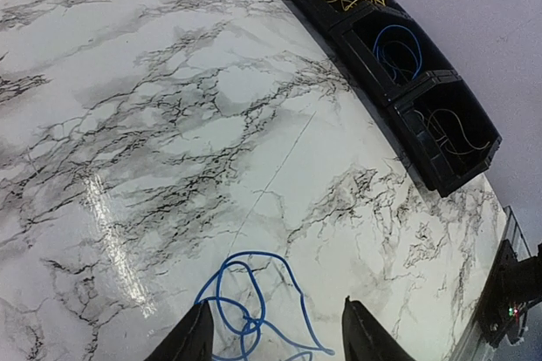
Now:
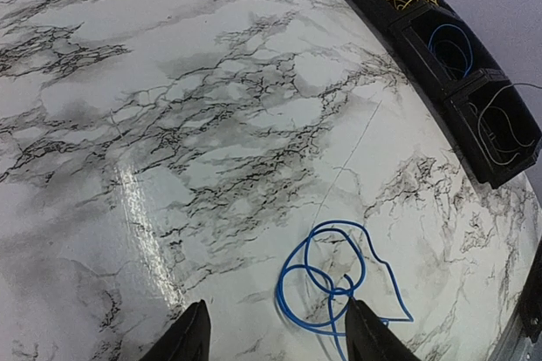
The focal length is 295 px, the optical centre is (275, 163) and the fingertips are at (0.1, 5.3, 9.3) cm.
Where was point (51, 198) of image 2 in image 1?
out of view
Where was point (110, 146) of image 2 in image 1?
[27, 185]
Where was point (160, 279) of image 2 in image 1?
[76, 314]
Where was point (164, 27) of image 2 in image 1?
[84, 52]
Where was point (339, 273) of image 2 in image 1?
[257, 303]
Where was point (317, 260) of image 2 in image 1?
[233, 291]
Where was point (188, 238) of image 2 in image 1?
[100, 274]
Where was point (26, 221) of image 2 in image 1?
out of view
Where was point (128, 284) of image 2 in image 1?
[48, 320]
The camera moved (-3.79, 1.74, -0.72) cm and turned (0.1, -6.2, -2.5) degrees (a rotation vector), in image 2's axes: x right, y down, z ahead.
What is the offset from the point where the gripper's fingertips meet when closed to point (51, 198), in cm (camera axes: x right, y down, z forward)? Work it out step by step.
Same point in image 1: out of view, so can't triangulate
Depth by eye ≈ 13.1 cm
Right of the camera ≈ -12.5 cm
Down from the camera ≈ 1.9 cm
From the fingertips = (right, down, depth) - fingertips = (-12.5, 1.9, 13.1) - (0.1, 5.3, 9.3) = (-12.6, -3.4, 3.8) cm
Between the fingers? no
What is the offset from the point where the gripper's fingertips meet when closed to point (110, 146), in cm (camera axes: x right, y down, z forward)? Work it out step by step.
Same point in image 1: (27, 185)
Lens distortion: too large to triangulate
Depth by eye ≈ 16.0 cm
Right of the camera ≈ -10.0 cm
Down from the camera ≈ -1.0 cm
From the fingertips = (right, down, depth) - fingertips = (-10.0, -1.0, 16.0) - (0.1, 5.3, 9.3) = (-10.1, -6.3, 6.7) cm
Between the fingers? no
